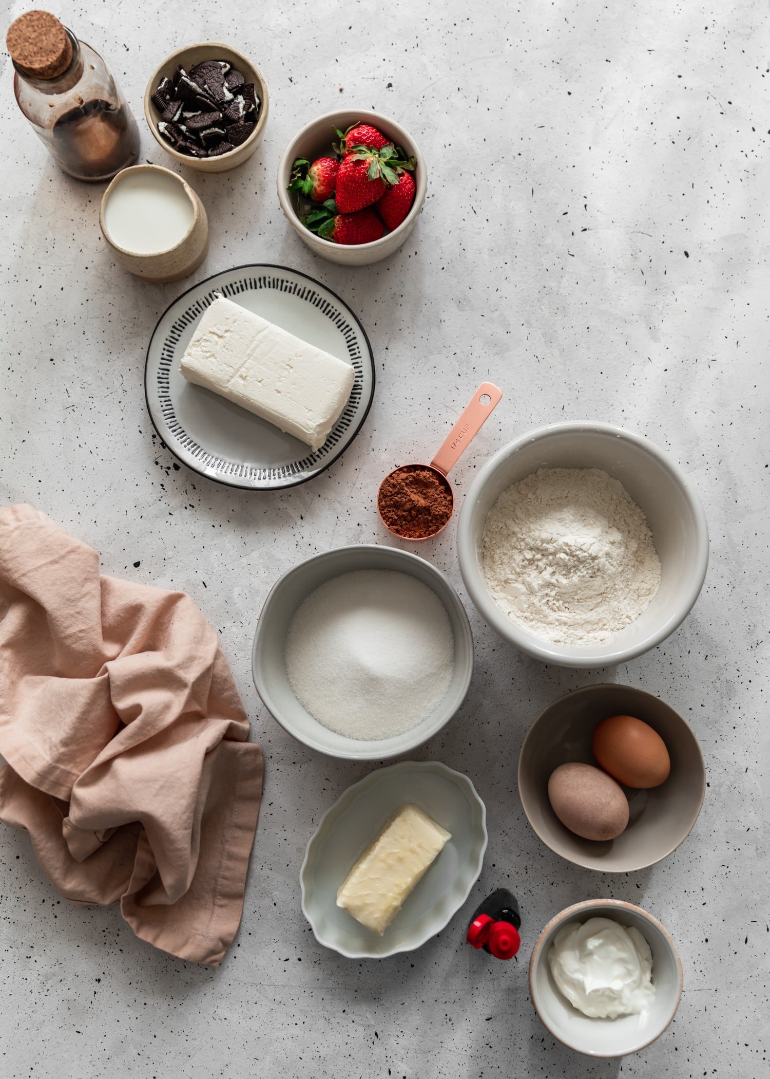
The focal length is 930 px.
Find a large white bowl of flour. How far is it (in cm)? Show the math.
Pixel: (591, 527)
Endpoints: (464, 504), (701, 584)
Size in the image = √((701 - 464)² + (584 - 504)²) = 250 px
True size ≈ 16.6 cm
Depth = focal length · true size / size in the image = 930 · 16.6 / 250 = 61.8 cm
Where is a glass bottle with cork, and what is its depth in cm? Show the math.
Pixel: (71, 99)
Endpoints: (22, 15), (114, 173)
Size in the image = √((114 - 22)² + (173 - 15)²) = 183 px
True size ≈ 12.6 cm
Depth = focal length · true size / size in the image = 930 · 12.6 / 183 = 64.0 cm
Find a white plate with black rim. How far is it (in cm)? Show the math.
Pixel: (229, 423)
Endpoints: (192, 468), (322, 285)
Size in the image = √((322 - 192)² + (468 - 285)²) = 224 px
True size ≈ 16.6 cm
Depth = focal length · true size / size in the image = 930 · 16.6 / 224 = 68.9 cm
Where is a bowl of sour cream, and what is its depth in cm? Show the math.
Pixel: (605, 978)
Endpoints: (584, 902), (626, 1054)
Size in the image = √((626 - 584)² + (1054 - 902)²) = 158 px
True size ≈ 10.7 cm
Depth = focal length · true size / size in the image = 930 · 10.7 / 158 = 63.0 cm
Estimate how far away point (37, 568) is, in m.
0.649
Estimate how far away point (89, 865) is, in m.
0.667
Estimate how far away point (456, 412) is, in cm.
69.5
